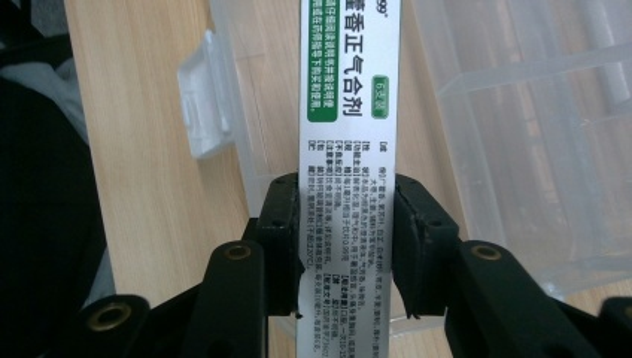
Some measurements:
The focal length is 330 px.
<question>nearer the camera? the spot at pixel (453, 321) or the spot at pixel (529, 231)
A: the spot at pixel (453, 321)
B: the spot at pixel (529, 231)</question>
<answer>A</answer>
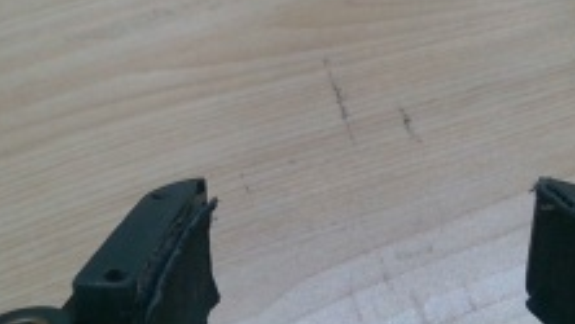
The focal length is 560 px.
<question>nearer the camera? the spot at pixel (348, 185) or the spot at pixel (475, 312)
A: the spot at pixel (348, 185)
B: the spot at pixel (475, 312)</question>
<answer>B</answer>
